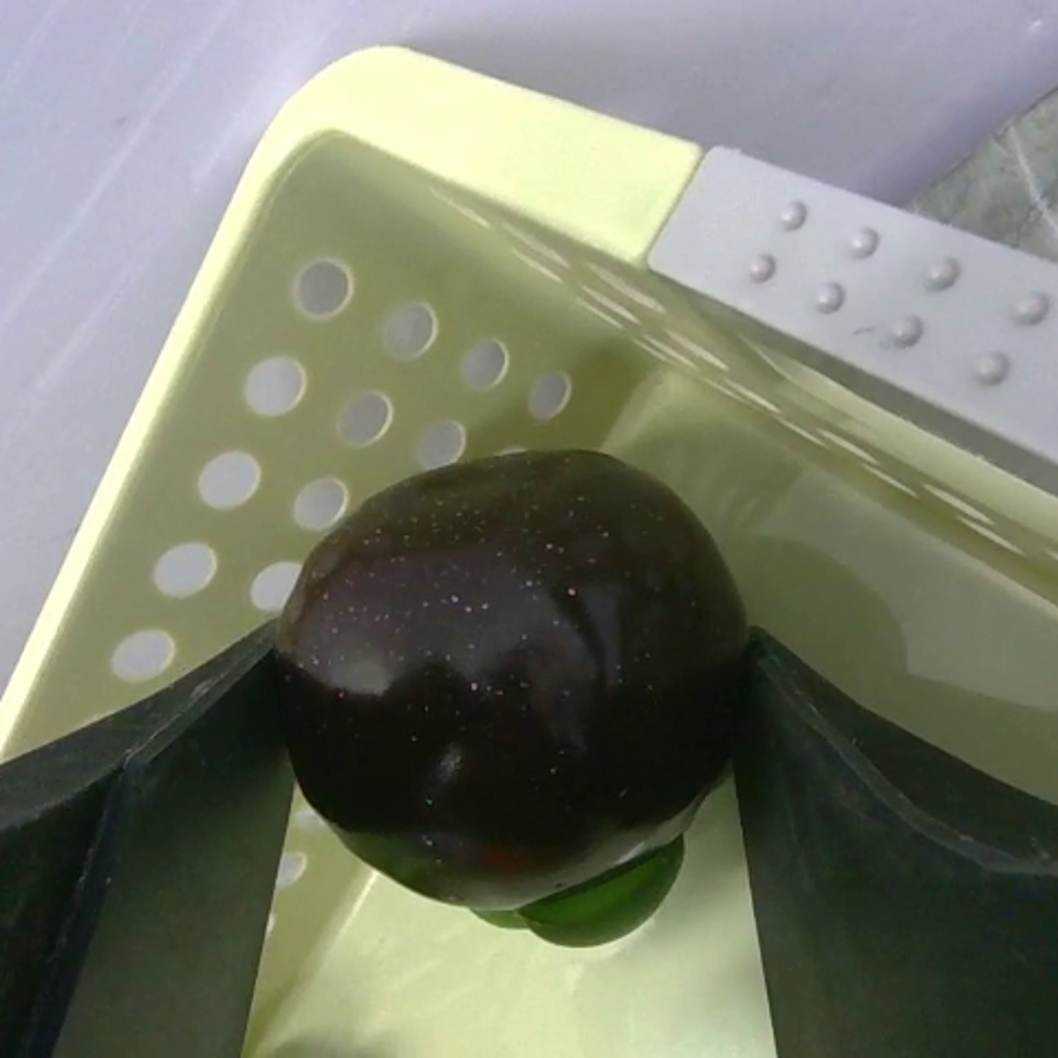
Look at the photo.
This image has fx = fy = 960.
Width across the dark purple fruit at 514,616, please. Measure in centimeters.
Answer:
6.1
what is distance of the dark purple fruit at 514,616 to the camera
Measure in centimeters.
Answer:
11.1
